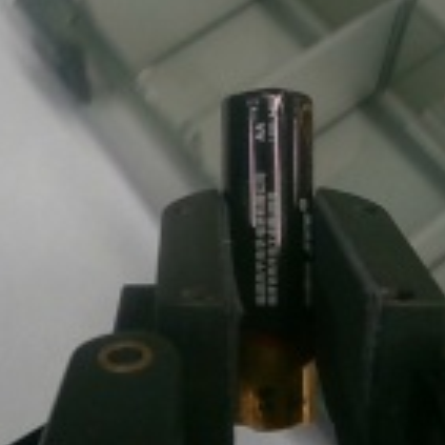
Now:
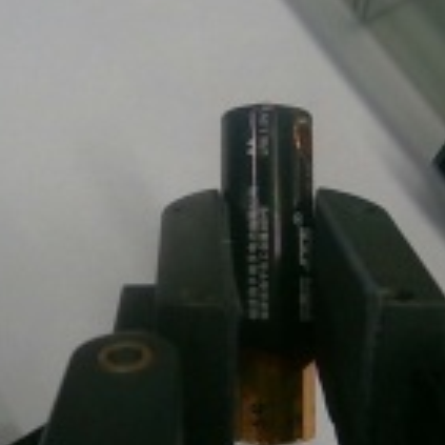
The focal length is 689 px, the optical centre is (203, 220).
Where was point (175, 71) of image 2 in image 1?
[21, 268]
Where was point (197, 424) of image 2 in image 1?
on the gripper
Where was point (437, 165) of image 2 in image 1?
hidden
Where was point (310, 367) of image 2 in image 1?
on the gripper
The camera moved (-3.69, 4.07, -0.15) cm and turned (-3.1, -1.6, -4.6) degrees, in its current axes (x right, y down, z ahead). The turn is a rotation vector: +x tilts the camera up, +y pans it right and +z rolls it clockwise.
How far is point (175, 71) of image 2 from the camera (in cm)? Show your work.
Same point in image 1: (21, 268)
Lens distortion: small
With the camera's turn undone = (21, 268) rotated by (3.1, 1.6, 4.6) degrees = (40, 217)
Disparity in y = 217 - 71 = 146 px
Pixels from centre = 217 - 220 = -3 px
Depth = (focal length * move down - pixels from centre * move ahead) / disparity = (689 * 4.07 - (-3) * (-0.15)) / 146 = (2804.23 - 0.45) / 146 = 2803.78 / 146 = 19.2 cm
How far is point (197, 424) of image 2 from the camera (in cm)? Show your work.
Same point in image 1: it moves with the camera, so can't triangulate
Depth: about 7.8 cm
